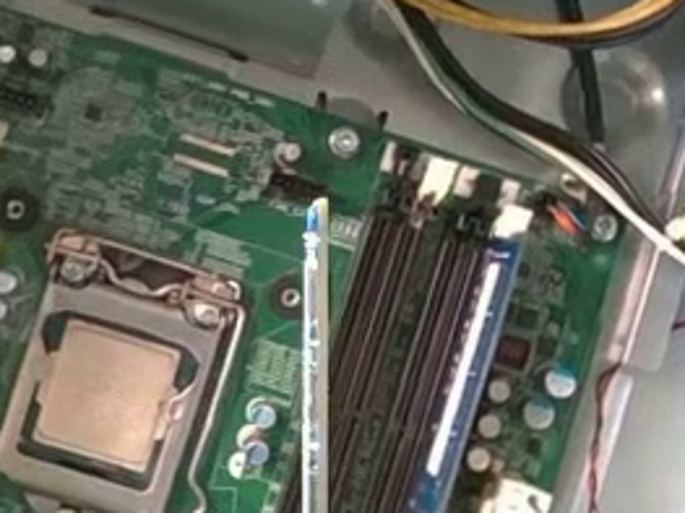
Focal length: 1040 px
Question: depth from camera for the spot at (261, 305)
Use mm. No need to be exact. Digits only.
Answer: 271

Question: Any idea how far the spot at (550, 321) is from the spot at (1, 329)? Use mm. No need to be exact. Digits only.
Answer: 144

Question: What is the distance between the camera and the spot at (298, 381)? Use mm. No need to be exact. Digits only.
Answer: 272

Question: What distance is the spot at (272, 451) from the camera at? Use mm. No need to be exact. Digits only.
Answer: 270

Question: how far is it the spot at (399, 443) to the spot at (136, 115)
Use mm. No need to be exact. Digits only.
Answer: 109

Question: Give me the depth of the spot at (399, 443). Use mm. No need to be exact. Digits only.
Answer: 269

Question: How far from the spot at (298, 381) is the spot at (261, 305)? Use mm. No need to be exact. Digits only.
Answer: 22

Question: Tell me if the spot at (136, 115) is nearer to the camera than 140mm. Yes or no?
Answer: No.

